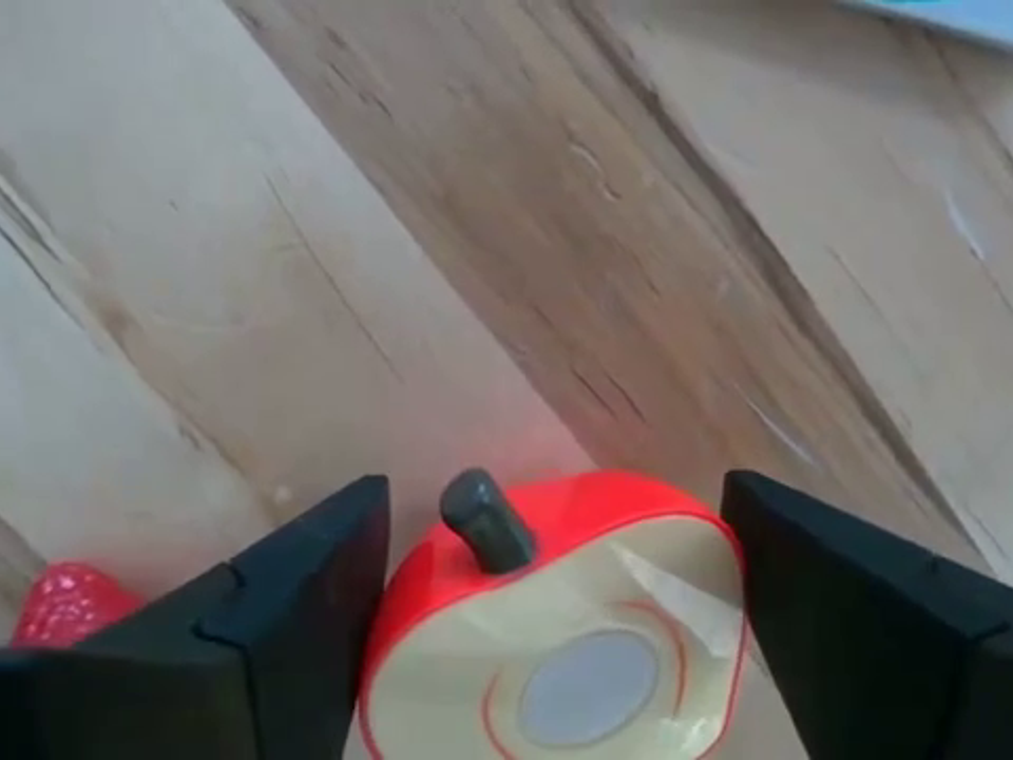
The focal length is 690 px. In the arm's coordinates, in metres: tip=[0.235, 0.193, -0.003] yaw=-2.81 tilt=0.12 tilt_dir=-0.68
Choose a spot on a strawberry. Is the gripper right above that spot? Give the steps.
Strawberry: pixel (79, 600)
Spot straight below the gripper: (568, 495)
Offset right in the picture ≈ -0.083 m
Offset up in the picture ≈ -0.021 m
Picture right, in the arm's axes = (cos(yaw), sin(yaw)) = (cos(-2.81), sin(-2.81)) = (-0.946, -0.326)
Picture up, in the arm's axes = (-sin(yaw), cos(yaw)) = (0.326, -0.946)
Move = offset right * picture right + offset up * picture up = -0.083 * (-0.946, -0.326) + (-0.021) * (0.326, -0.946) = (0.072, 0.047) m
New position = tip + move = (0.235, 0.193) + (0.072, 0.047) = (0.307, 0.240) m
Distance to move = sqrt(0.072^2 + 0.047^2) = 0.086 m
Lined up (within 0.02 m)? 0.086 >= 0.02, so no
